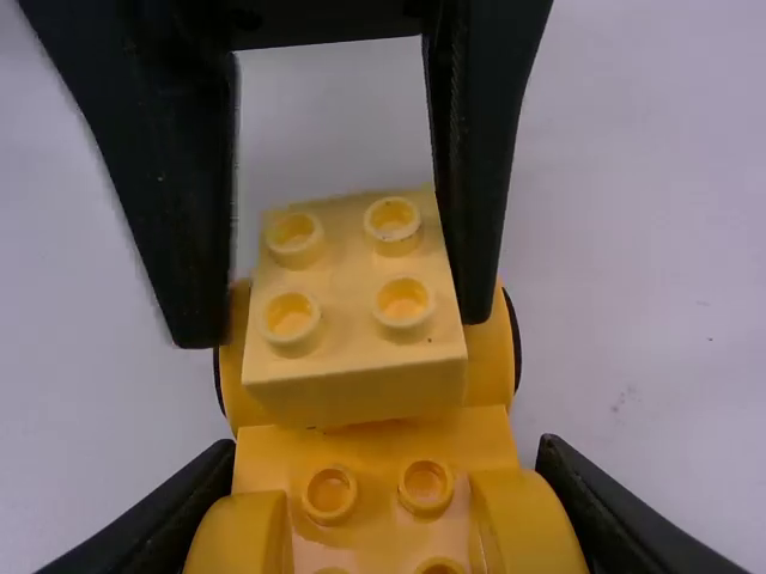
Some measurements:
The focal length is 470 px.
<question>For alignment with the brick at (353, 300), how should the TCP move across and up or down in its own frame?</question>
<answer>Left: 5mm / up: 40mm.</answer>
<question>Give me the depth of the brick at (353, 300).</question>
<answer>74mm.</answer>
